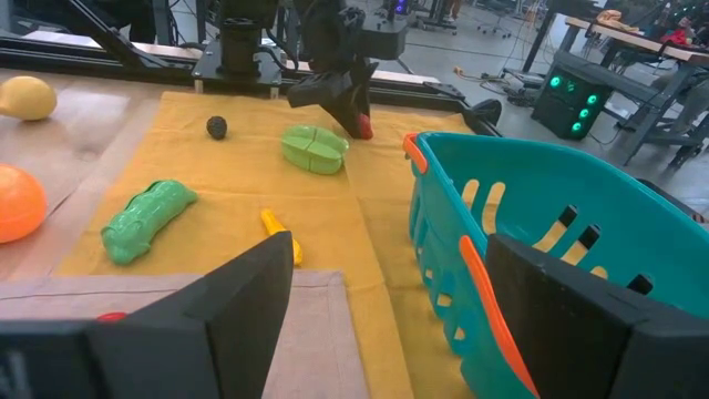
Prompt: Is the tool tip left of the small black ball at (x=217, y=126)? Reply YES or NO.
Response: NO

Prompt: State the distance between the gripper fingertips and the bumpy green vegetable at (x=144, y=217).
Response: 22 centimetres

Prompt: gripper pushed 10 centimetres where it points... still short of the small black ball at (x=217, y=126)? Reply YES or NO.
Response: YES

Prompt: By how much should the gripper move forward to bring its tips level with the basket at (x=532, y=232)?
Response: 21 centimetres

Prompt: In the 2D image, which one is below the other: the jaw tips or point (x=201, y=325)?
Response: point (x=201, y=325)

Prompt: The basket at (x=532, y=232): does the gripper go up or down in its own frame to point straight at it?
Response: down

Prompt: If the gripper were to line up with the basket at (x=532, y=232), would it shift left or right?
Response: right

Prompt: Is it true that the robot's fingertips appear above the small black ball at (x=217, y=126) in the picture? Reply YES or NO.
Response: NO

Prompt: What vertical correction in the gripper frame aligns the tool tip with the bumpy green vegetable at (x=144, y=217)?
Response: down: 5 centimetres

